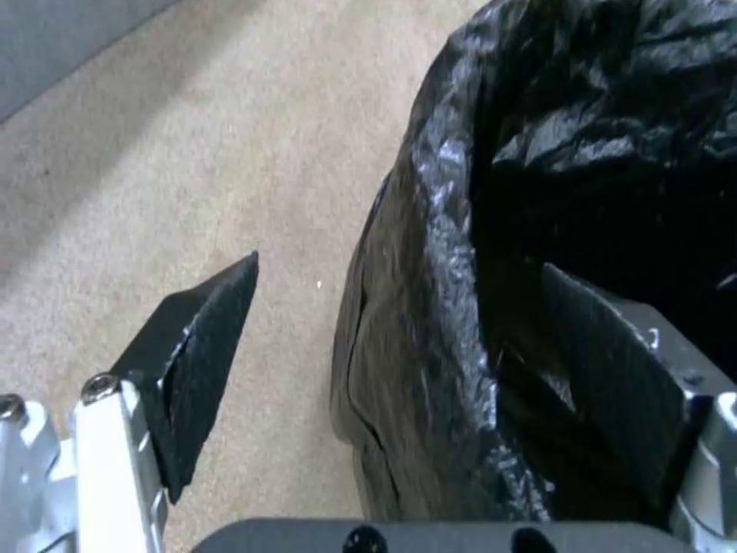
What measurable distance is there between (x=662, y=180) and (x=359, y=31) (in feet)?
1.45

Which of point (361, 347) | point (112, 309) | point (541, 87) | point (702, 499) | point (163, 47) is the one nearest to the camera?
point (702, 499)

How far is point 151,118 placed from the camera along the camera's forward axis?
42.9 centimetres

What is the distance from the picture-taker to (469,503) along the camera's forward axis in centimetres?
9.3

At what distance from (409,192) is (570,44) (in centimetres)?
12.5

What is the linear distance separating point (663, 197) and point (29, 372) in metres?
0.49

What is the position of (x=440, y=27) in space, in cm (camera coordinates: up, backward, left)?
(29.3, -59.0, -11.5)

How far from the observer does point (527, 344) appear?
34.8 cm

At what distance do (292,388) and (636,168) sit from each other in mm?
295

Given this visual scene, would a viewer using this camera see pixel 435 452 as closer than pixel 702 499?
No

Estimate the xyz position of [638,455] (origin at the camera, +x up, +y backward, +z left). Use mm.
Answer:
(-33, -92, -67)

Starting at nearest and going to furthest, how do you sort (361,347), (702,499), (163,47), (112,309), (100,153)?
(702,499), (361,347), (112,309), (100,153), (163,47)

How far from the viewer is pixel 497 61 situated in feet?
0.48

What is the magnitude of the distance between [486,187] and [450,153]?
0.12 meters

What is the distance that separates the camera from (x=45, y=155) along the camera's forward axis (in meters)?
0.39

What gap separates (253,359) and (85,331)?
0.490 feet

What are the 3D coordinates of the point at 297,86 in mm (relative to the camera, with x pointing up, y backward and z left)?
(185, -490, 91)

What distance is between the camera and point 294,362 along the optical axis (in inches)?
14.25

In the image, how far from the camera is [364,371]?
15.5 centimetres

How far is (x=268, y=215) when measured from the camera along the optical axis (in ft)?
1.36

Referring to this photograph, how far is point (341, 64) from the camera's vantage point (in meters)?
0.52

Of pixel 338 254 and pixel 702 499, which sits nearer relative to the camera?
pixel 702 499

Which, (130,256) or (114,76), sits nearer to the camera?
(130,256)
